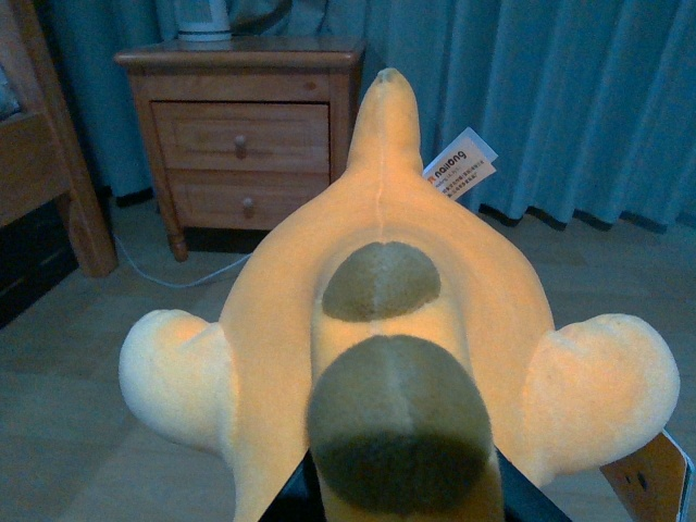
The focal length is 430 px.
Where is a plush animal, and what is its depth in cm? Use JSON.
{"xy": [385, 339], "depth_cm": 7.2}
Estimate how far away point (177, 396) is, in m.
0.126
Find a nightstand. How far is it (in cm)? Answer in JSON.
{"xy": [247, 116], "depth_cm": 91.7}
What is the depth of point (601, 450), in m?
0.117
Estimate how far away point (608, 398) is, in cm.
11.7
